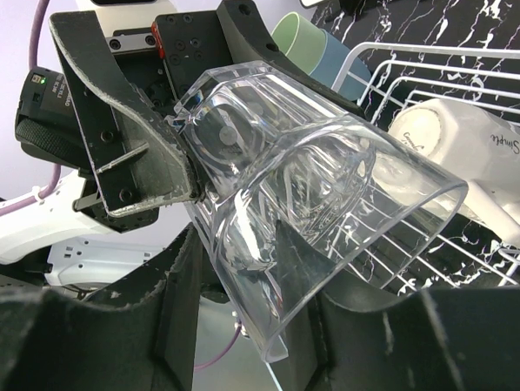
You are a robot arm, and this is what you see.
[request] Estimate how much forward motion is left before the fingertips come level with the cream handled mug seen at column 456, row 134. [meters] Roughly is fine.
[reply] 0.09 meters
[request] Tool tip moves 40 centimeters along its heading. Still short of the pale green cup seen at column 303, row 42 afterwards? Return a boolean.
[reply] false
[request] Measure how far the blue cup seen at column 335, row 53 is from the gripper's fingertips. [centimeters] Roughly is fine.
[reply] 39 centimeters
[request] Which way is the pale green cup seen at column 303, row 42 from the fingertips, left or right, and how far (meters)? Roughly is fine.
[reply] right by 0.08 meters
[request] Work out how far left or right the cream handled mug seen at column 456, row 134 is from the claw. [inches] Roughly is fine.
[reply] right by 6 inches
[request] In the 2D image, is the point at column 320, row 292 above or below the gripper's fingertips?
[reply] below
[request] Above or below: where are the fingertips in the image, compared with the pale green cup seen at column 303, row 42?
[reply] below
